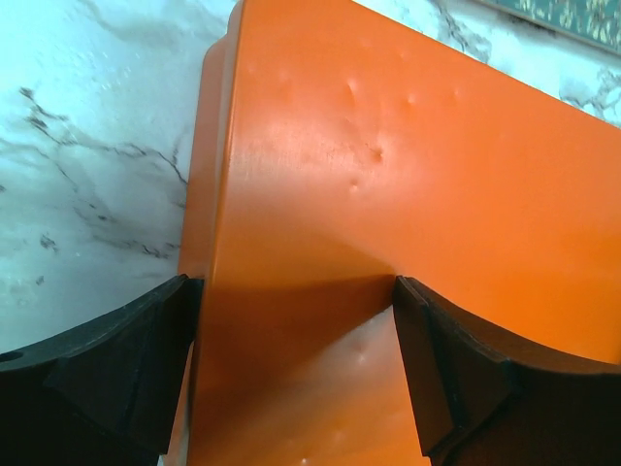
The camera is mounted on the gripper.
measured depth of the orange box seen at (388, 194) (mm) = 144
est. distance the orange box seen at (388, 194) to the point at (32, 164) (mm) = 130
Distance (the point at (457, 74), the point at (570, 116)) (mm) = 75
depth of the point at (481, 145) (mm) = 161
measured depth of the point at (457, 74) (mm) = 155
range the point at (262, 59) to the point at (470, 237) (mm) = 108
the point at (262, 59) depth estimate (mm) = 123
